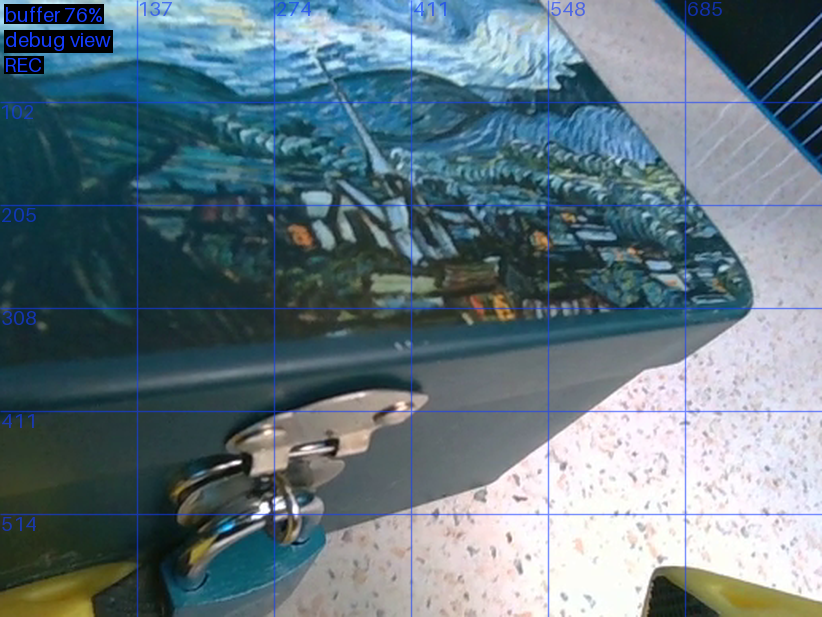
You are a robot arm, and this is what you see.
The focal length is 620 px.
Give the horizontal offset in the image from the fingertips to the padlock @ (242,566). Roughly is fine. 1 inch left
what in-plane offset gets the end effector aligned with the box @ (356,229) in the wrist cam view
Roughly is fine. 0 inches left, then 2 inches up
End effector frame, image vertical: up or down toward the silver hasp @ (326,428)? Up
